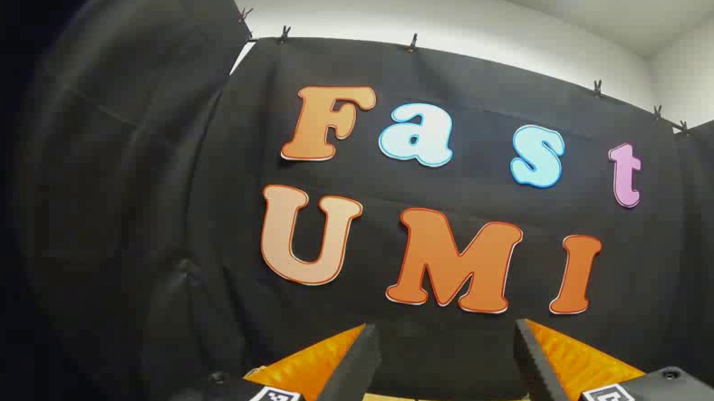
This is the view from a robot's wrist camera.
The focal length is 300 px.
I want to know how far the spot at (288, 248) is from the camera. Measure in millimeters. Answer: 833 millimeters.
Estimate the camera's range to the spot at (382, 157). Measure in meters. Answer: 0.87 meters.
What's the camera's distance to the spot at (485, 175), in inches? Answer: 32 inches.
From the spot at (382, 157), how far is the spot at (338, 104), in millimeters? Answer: 296 millimeters.
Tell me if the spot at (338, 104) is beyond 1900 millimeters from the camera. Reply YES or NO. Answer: NO.
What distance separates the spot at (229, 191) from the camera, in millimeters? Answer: 911 millimeters.
